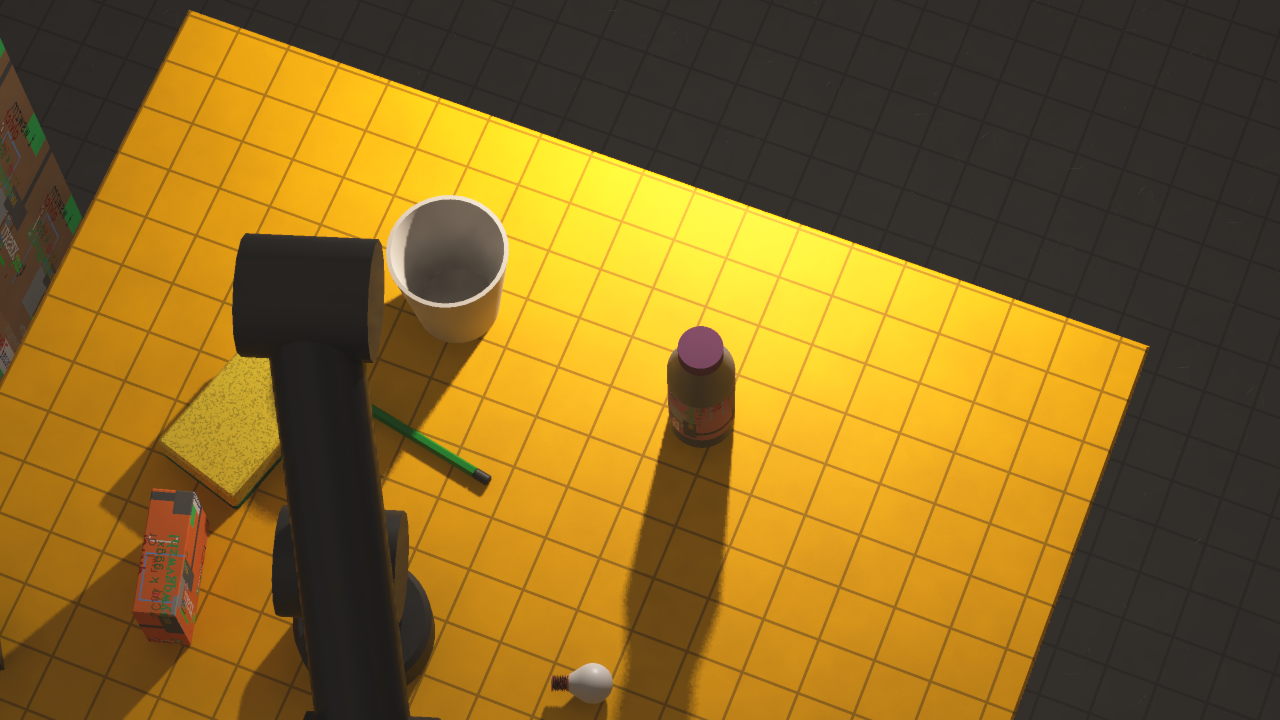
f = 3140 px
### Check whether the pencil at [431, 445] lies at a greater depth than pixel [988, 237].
No

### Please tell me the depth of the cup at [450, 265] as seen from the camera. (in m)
2.20 m

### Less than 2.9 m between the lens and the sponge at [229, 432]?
Yes

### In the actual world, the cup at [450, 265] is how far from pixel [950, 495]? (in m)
0.38 m

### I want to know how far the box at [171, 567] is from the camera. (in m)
2.06 m

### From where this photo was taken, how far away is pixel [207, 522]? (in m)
2.14 m

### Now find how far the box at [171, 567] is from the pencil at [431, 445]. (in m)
0.20 m

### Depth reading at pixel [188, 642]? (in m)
2.11 m

